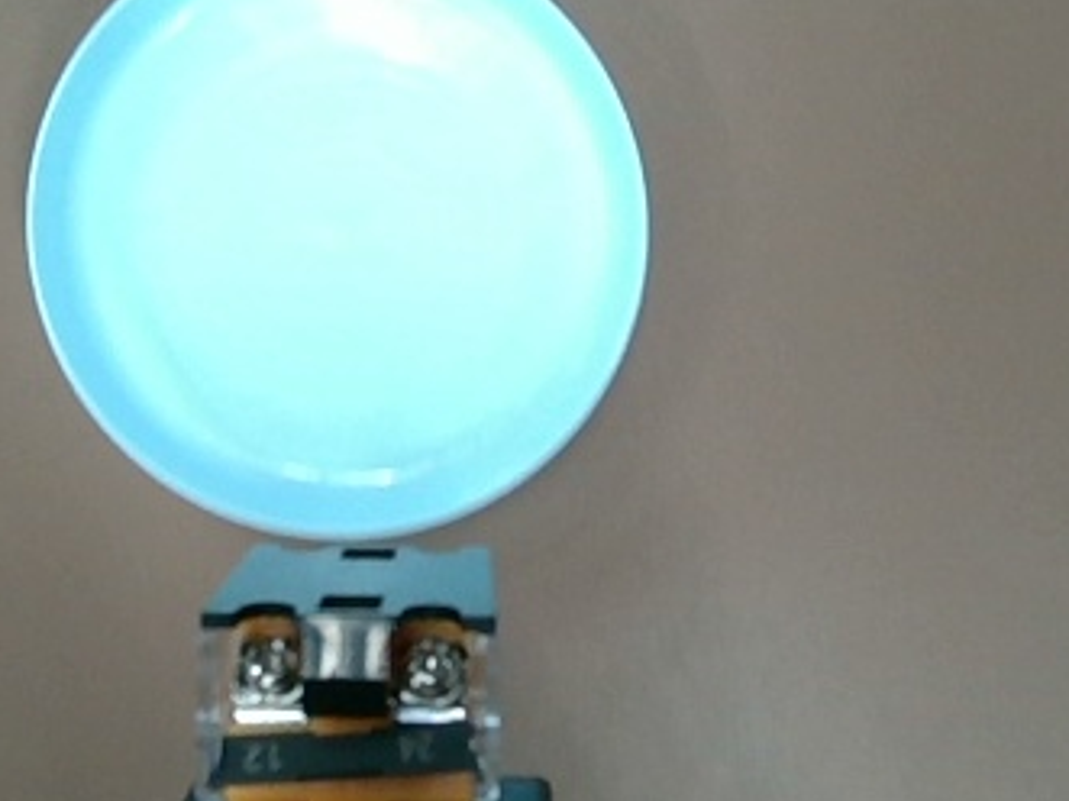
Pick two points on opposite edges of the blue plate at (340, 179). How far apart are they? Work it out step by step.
Actual size ≈ 18.4 cm
Edges: (30, 226), (644, 226)
Size in the image = 644 − 30 = 614 px
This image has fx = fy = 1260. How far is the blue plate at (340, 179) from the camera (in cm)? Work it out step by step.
Distance = focal length × actual size ÷ size in the image = 1260 × 18.4 ÷ 614 = 37.8 cm
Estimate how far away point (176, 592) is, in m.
0.416
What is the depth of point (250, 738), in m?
0.133
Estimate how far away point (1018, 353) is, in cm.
40.7
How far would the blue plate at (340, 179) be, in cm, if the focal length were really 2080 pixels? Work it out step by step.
Distance = focal length × actual size ÷ size in the image = 2080 × 18.4 ÷ 614 = 62.3 cm
